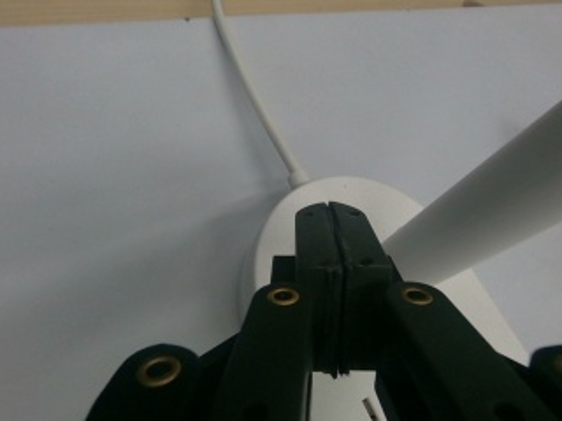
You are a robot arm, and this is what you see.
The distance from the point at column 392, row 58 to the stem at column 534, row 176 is 23 cm.
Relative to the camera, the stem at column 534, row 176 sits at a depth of 8 cm.
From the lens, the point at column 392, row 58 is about 28 cm away.
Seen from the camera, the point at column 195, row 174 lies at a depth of 18 cm.
